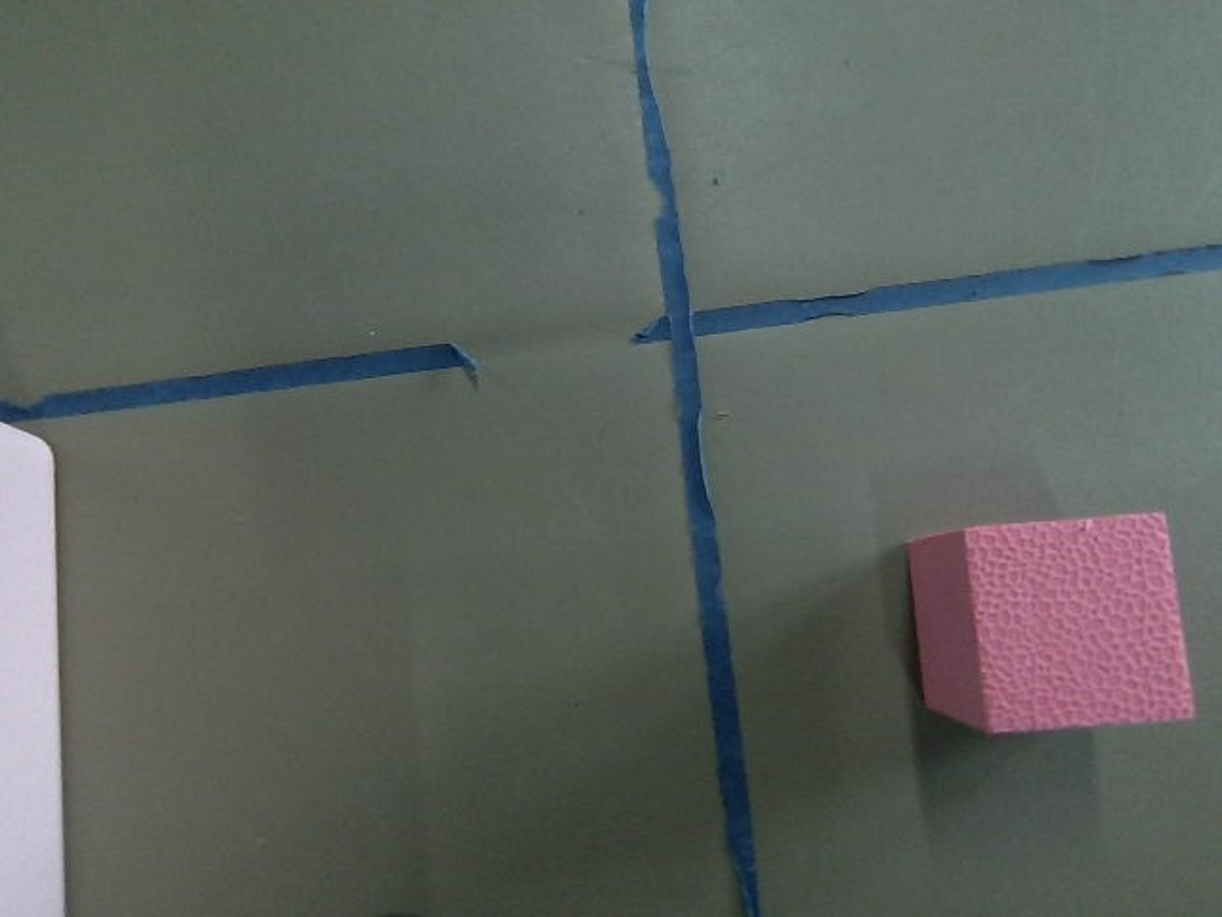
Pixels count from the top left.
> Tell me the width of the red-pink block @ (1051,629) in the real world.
approximately 8.1 centimeters
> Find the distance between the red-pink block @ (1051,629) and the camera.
approximately 26.4 centimeters
